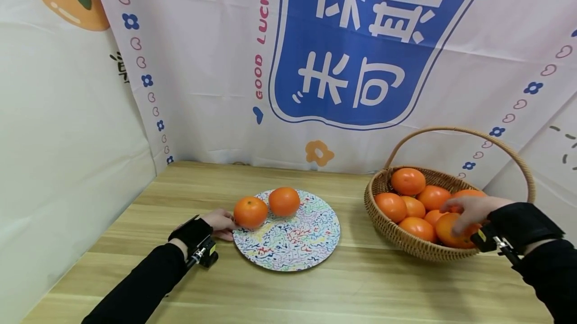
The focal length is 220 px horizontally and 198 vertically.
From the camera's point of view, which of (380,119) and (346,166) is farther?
(346,166)

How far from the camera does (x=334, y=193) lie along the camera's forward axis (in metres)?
0.649

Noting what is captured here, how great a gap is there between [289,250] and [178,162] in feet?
1.620

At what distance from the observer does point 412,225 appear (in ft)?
1.508

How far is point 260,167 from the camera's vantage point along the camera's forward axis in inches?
29.09

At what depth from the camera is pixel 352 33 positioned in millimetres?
449

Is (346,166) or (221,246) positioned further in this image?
(346,166)

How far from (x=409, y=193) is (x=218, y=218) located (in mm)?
439

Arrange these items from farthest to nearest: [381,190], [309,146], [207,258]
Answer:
[309,146] > [381,190] > [207,258]

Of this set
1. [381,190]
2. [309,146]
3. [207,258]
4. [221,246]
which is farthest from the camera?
[309,146]

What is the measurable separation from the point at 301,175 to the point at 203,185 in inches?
11.90

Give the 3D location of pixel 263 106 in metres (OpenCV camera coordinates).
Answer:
(-0.086, -0.169, 0.586)

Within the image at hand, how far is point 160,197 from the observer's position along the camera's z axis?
22.46 inches

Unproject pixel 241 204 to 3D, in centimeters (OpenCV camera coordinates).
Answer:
(-11.9, 10.2, 47.8)

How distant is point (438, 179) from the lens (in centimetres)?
57.8

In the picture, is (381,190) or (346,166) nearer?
(381,190)

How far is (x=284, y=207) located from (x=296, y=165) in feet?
0.756

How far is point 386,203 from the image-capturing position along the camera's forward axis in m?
0.473

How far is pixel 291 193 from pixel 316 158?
20.9 centimetres

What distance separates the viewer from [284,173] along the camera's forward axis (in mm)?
716

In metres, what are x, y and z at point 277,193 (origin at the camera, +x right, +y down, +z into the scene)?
(-0.042, 0.083, 0.520)

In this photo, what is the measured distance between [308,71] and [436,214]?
1.526 ft

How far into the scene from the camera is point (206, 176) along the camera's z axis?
2.180ft
